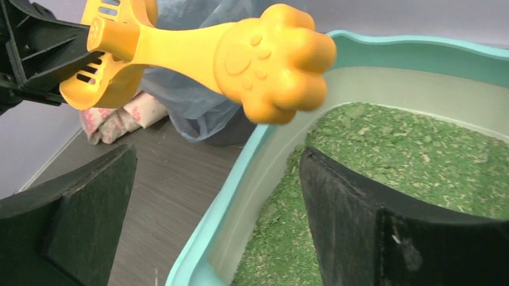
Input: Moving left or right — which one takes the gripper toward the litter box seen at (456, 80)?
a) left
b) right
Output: b) right
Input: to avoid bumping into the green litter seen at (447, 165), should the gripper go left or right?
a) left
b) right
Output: a) left
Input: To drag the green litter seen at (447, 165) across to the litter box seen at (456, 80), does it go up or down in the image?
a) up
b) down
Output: a) up
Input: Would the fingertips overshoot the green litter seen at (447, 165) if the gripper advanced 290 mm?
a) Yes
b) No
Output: a) Yes
